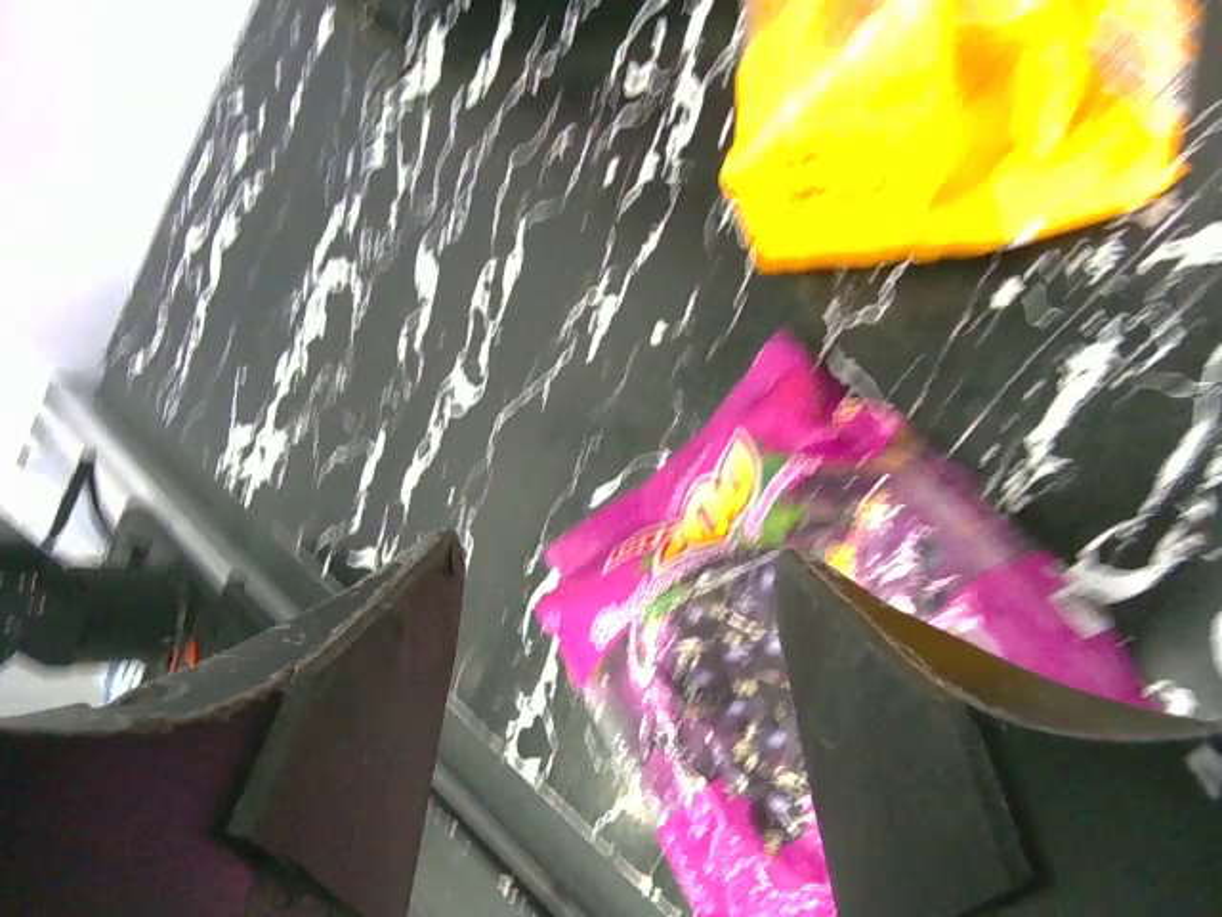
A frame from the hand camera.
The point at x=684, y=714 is 2.8 inches above the table.
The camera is 10.8 inches above the table.
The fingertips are 5.7 inches off the table.
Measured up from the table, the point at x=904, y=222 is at 1.4 inches.
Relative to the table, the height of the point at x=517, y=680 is 0.0 inches.
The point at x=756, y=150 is 2.7 inches above the table.
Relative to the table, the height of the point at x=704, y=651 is 2.8 inches.
